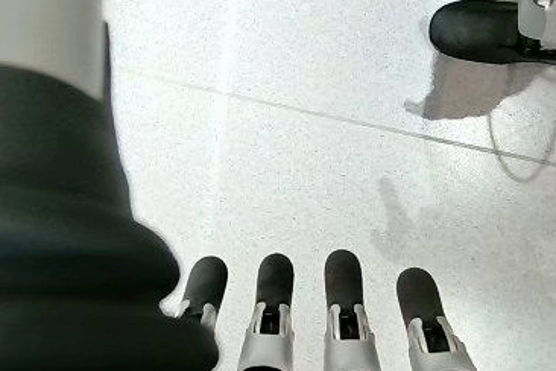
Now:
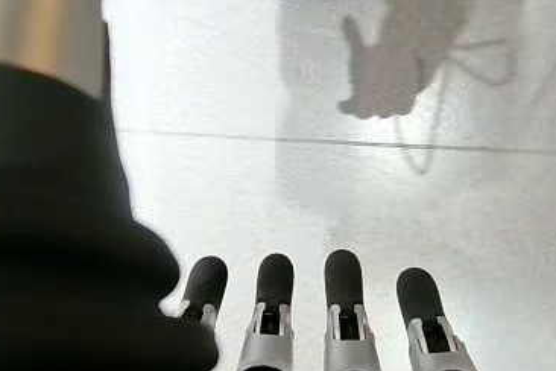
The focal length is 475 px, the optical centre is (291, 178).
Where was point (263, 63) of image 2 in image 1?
[351, 44]
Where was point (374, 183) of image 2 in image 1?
[439, 180]
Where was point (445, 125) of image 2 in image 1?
[525, 135]
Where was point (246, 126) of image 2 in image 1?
[323, 104]
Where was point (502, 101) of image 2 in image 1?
out of view
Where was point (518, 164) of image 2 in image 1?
out of view
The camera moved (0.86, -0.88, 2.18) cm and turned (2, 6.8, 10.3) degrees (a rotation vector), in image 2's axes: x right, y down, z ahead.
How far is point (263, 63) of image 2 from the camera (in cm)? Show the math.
In image 1: (351, 44)
Lens distortion: small
Corrected for the turn = (351, 44) rotated by (-2, -6.8, -10.3) degrees = (271, 59)
Disparity in x = 271 - 263 = 8 px, too small to triangulate
Depth by eye ≈ 62.5 cm
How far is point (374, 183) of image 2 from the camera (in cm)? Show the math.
In image 1: (439, 180)
Lens distortion: small
Corrected for the turn = (439, 180) rotated by (-2, -6.8, -10.3) degrees = (379, 175)
Disparity in y = 175 - 183 = -8 px, too small to triangulate
Depth by eye ≈ 63.4 cm
